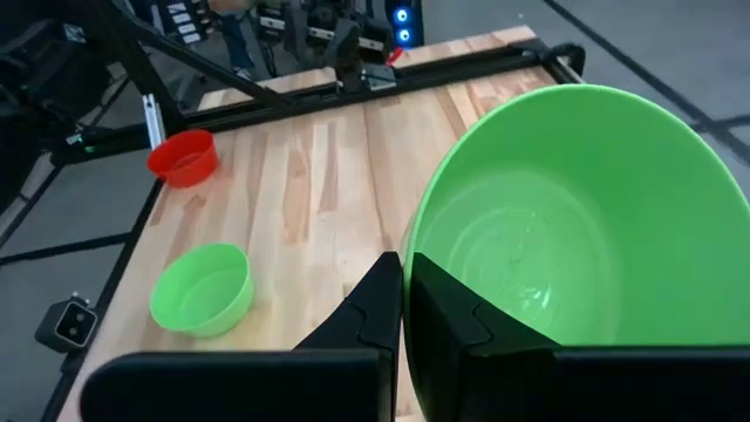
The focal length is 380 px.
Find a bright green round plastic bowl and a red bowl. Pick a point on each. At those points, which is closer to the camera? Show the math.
Bright green round plastic bowl: pixel (204, 291), depth ≈ 48.9 cm
Red bowl: pixel (176, 168), depth ≈ 69.2 cm
Comparison: 48.9 < 69.2
Closer: bright green round plastic bowl
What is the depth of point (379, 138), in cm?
65.6
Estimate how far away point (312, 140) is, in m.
0.690
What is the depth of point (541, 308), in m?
0.150
